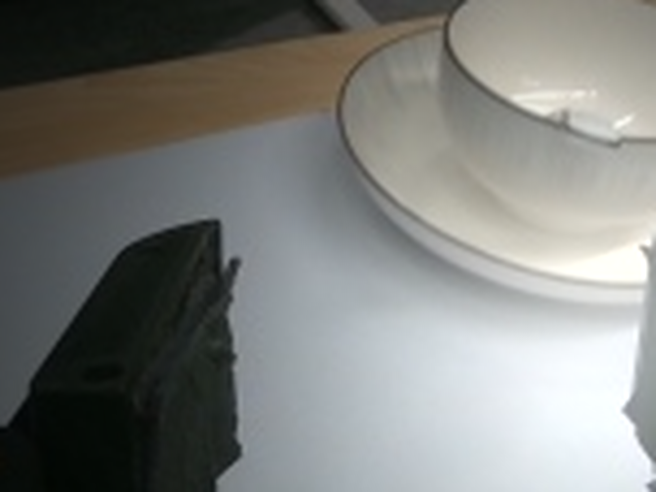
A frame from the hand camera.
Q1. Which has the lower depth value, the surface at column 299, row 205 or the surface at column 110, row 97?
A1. The surface at column 299, row 205

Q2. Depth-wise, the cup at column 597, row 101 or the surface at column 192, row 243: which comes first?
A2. The surface at column 192, row 243

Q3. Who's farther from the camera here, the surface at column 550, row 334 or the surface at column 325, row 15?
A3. The surface at column 325, row 15

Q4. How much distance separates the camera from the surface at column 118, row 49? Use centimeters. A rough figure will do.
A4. Around 170 cm

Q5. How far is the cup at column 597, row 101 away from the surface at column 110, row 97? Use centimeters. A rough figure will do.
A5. Around 23 cm

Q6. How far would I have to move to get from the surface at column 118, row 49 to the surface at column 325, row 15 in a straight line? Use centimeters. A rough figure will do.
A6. Around 42 cm

